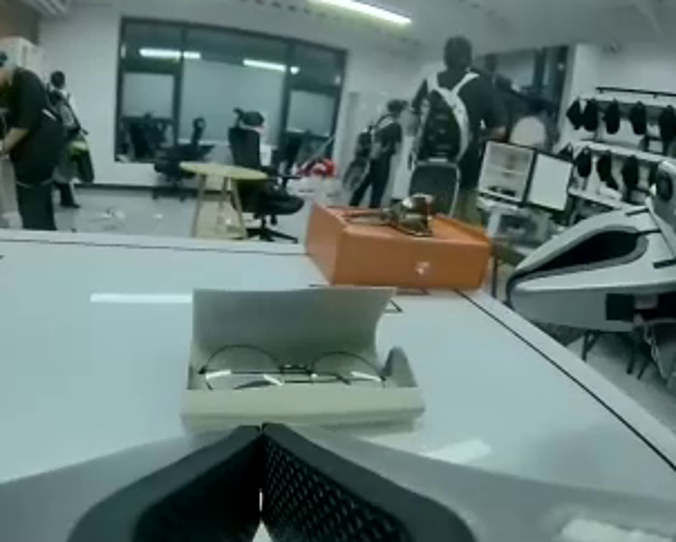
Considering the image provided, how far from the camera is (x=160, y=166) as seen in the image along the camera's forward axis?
3.869 metres

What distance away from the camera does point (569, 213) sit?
2.856m

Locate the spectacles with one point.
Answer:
[285,372]

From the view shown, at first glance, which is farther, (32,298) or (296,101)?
(296,101)

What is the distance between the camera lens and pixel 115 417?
0.171 metres

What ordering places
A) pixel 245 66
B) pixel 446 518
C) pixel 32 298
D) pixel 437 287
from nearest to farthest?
pixel 446 518 → pixel 32 298 → pixel 437 287 → pixel 245 66

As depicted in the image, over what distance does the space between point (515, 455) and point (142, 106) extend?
527.3 cm

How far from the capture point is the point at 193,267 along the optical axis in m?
0.397

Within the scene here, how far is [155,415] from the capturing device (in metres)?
0.184

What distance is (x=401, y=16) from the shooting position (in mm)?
3207

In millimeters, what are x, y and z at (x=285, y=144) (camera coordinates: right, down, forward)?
(-761, -1948, 4937)

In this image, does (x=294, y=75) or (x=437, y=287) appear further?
(x=294, y=75)

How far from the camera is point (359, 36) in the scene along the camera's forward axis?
15.119 feet

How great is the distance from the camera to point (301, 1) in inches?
146.15

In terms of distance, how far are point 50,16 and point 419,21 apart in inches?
196.87

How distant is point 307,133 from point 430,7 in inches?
96.98

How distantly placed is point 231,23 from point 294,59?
41.34 inches

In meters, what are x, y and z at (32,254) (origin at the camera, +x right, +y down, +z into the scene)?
(-0.387, -0.018, 0.323)
